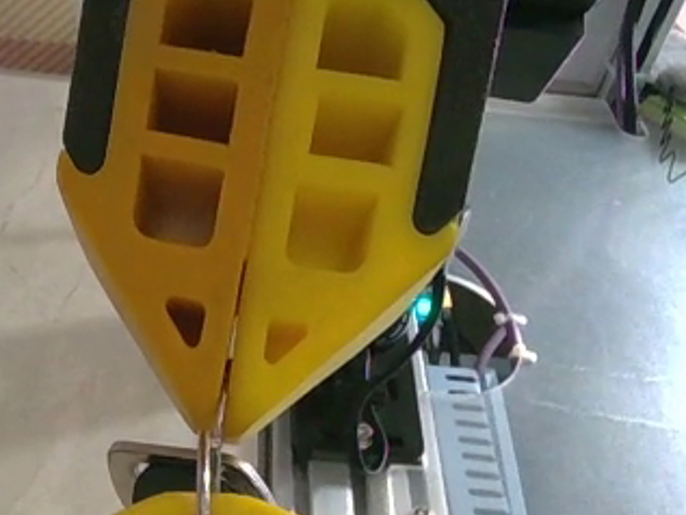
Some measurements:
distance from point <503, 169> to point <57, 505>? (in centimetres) 42.4 centimetres
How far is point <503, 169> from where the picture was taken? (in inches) 26.8 inches
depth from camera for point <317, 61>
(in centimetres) 10.3 centimetres
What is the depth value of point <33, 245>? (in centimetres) 52.7 centimetres
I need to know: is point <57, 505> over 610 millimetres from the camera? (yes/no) no
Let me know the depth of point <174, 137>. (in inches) 4.0 inches
